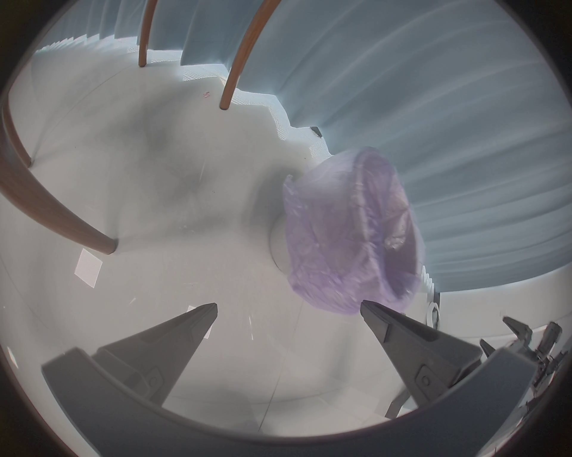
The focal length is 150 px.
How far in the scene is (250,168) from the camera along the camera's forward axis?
0.355 metres

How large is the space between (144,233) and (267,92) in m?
0.527

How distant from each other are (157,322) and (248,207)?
0.287 meters

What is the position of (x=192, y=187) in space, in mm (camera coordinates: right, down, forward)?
(-186, -84, 273)

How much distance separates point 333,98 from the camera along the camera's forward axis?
13.39 inches

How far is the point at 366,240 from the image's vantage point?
0.452ft

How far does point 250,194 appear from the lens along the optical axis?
0.341 metres

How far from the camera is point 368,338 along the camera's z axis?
48.6 cm

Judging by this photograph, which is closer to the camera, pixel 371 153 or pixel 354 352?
pixel 371 153

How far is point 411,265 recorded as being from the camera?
0.700 feet

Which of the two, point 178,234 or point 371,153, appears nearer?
point 371,153

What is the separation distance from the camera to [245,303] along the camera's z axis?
28.4cm

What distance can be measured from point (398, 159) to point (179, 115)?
0.666 m

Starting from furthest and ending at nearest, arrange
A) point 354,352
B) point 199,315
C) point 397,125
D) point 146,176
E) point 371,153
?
point 354,352 > point 397,125 > point 146,176 > point 371,153 > point 199,315

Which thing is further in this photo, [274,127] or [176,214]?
[274,127]

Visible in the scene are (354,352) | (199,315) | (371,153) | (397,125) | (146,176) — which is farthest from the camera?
(354,352)

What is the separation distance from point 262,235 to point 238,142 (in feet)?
0.792

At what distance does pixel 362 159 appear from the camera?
0.539 feet

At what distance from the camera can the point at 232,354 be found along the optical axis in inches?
9.58

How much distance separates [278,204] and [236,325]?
284mm

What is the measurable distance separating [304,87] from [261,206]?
0.363 metres

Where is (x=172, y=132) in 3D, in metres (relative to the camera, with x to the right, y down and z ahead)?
(-0.253, -0.217, 0.262)

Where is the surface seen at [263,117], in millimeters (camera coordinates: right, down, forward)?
(-67, -341, 409)
